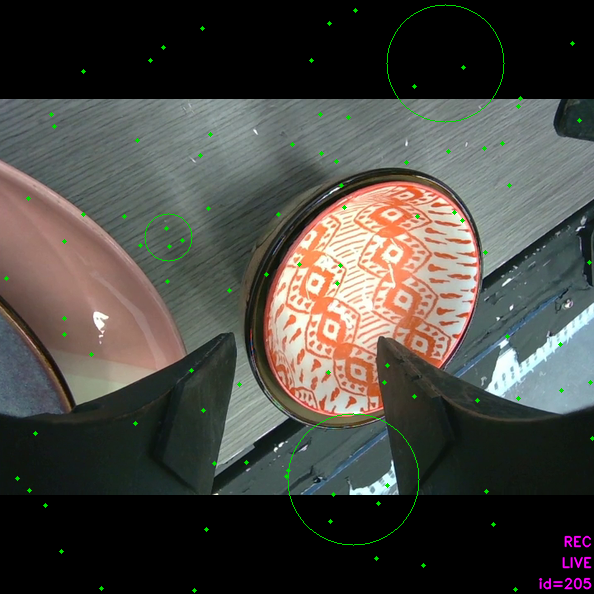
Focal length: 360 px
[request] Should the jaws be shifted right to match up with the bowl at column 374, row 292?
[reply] Yep
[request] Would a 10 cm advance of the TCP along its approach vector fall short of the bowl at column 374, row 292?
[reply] Nope
